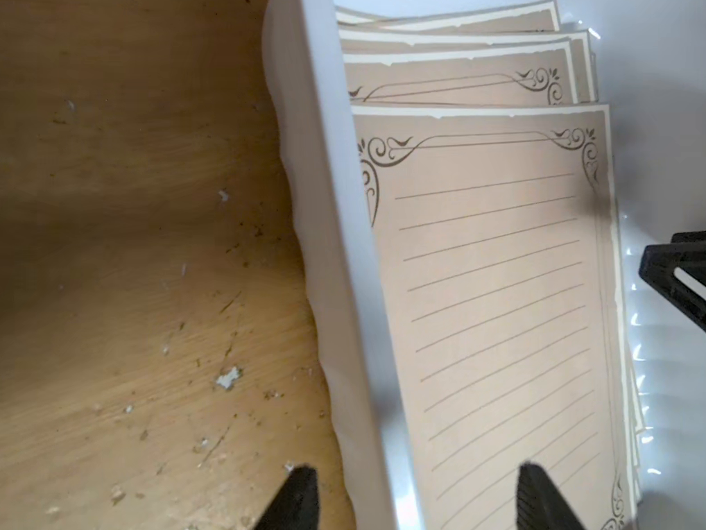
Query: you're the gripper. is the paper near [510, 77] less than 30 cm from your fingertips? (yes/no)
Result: yes
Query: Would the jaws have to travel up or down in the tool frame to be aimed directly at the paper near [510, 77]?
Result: up
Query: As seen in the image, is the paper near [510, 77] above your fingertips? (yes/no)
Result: yes
